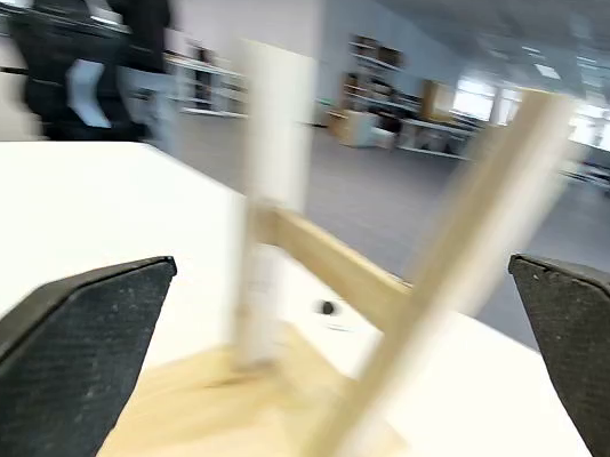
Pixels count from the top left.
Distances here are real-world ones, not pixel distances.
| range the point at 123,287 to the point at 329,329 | 30 cm |
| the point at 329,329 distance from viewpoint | 36 cm |
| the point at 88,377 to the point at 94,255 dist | 41 cm |
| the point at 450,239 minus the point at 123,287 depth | 6 cm |
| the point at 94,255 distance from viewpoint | 42 cm |
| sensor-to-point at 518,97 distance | 12 cm |
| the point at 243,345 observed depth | 28 cm |
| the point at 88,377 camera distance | 7 cm |
